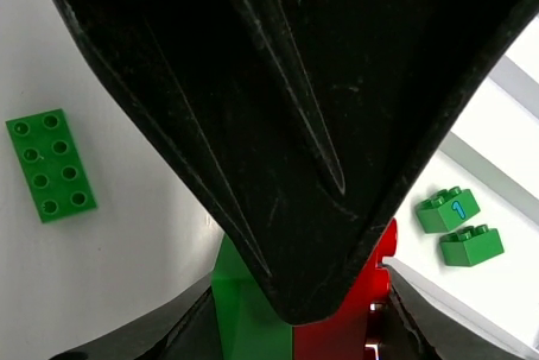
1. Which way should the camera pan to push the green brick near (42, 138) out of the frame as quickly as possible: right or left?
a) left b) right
b)
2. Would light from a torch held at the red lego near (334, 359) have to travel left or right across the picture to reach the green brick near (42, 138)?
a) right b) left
b)
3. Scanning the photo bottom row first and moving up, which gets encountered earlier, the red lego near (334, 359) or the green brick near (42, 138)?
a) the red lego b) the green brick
a)
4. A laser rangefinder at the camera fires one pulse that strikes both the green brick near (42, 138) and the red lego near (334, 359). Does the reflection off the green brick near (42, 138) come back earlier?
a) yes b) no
b)
